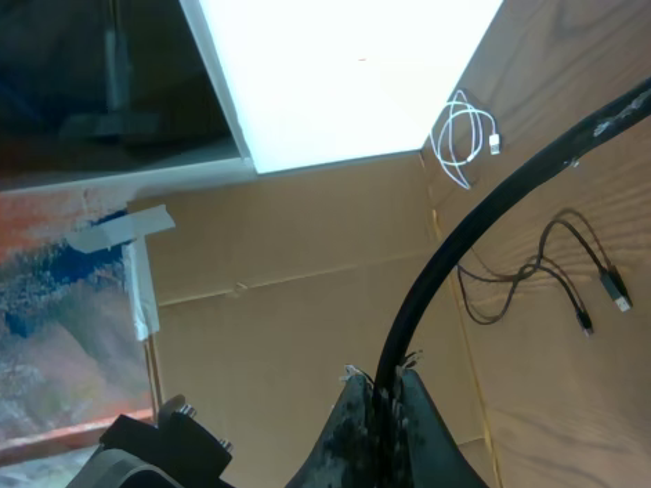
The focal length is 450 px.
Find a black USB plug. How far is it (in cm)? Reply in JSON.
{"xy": [611, 281], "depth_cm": 43.4}
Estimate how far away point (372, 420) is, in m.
0.071
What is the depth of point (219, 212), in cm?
89.0
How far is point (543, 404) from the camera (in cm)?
63.0
